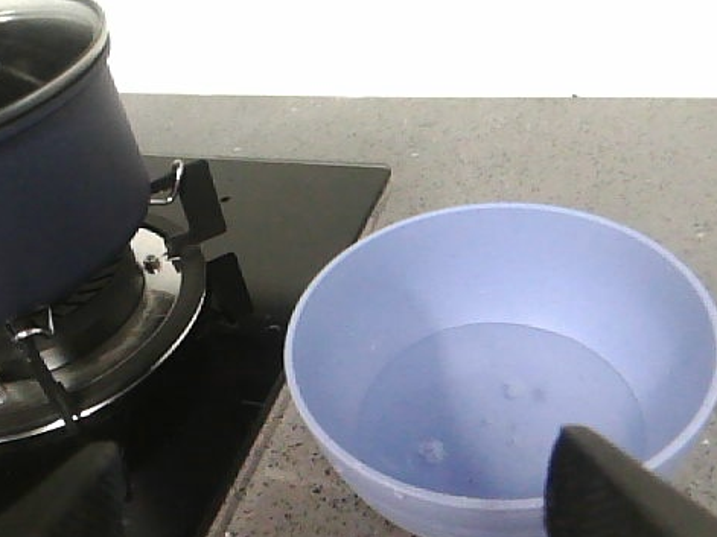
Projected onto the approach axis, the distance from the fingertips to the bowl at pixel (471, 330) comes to 210mm.
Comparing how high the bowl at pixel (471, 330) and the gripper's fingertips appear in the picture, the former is higher.
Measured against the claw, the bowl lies right.
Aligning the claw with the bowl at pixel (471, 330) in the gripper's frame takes 62mm to the right and 67mm down.
